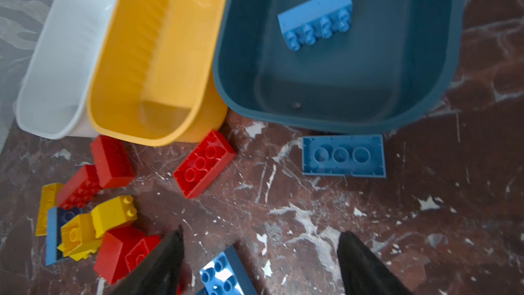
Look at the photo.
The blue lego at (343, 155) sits 11.6 centimetres from the gripper's fingertips.
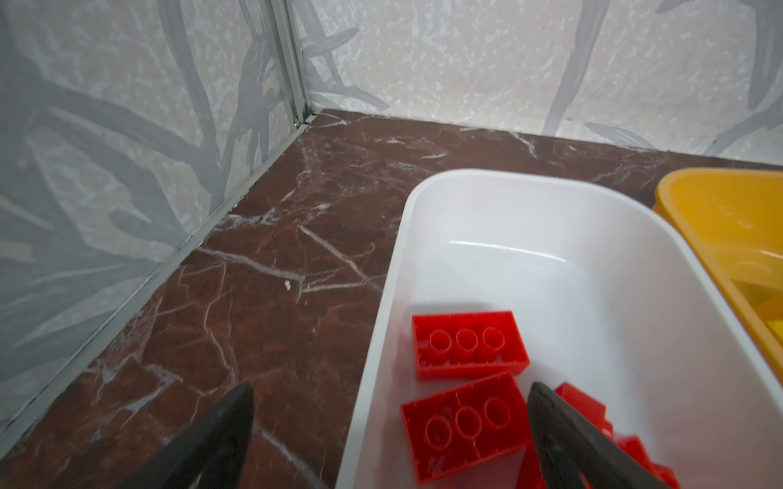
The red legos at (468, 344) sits 8.7 centimetres from the gripper's fingertips.
